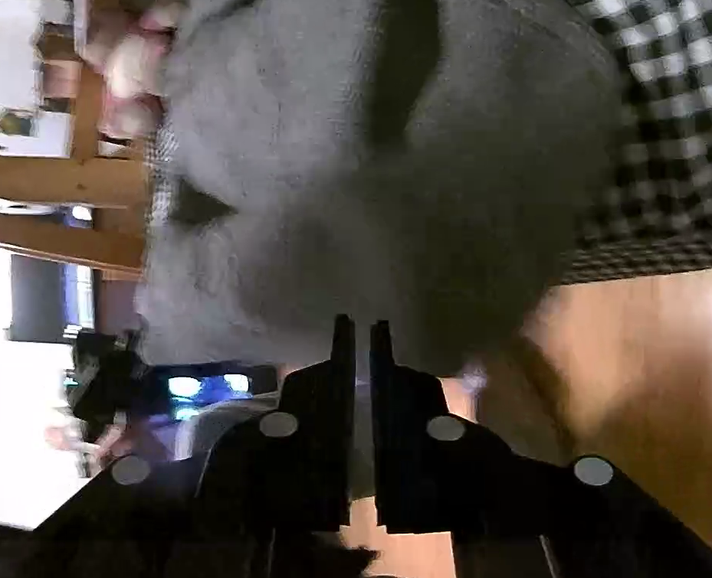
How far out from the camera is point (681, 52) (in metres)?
0.115

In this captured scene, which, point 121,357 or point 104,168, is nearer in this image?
point 121,357

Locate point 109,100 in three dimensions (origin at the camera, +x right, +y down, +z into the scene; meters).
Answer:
(-0.511, -0.369, 0.821)

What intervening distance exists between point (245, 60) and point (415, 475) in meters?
0.296

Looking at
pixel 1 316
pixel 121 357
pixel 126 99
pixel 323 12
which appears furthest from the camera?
pixel 1 316

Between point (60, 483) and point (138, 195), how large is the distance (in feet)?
5.655

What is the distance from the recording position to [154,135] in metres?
0.828

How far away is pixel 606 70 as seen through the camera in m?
0.130

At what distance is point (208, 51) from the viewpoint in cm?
34.8

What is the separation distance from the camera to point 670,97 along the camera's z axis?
0.128 metres

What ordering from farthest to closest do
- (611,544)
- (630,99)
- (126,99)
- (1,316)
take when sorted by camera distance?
(1,316), (126,99), (630,99), (611,544)

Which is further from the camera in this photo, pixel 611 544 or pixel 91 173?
pixel 91 173

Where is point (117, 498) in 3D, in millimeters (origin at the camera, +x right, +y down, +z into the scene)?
(-43, 40, 73)

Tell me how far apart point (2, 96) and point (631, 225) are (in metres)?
2.450

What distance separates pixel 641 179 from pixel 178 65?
18.05 inches

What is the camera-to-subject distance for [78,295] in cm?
174.8

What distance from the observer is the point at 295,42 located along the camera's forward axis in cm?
24.5

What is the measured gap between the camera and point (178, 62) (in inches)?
17.29

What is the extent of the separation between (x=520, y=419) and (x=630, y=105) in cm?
69.5

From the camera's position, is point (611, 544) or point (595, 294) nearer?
point (611, 544)

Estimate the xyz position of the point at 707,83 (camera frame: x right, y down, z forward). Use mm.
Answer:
(115, -62, 112)

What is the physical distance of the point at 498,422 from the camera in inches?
29.10
